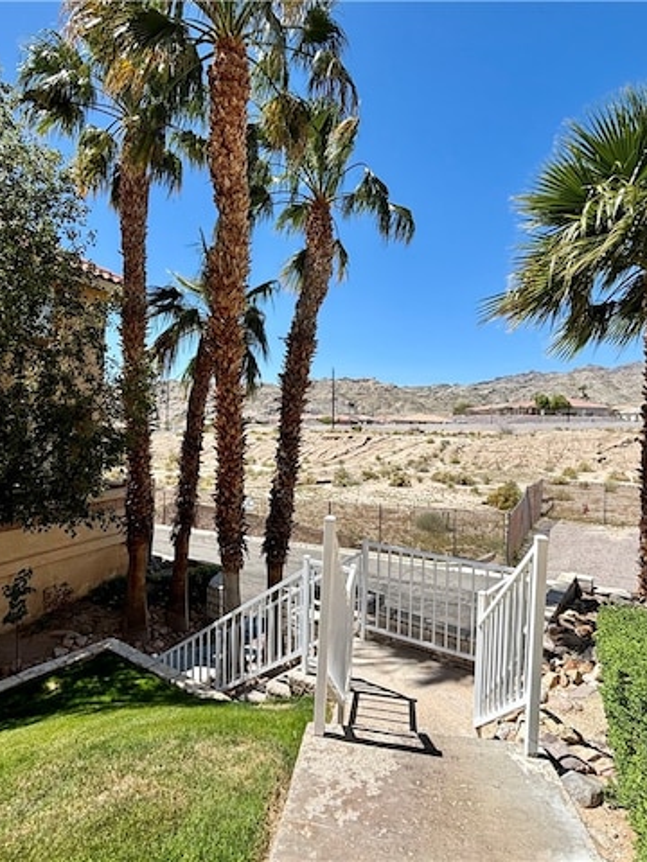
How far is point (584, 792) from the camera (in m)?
3.72
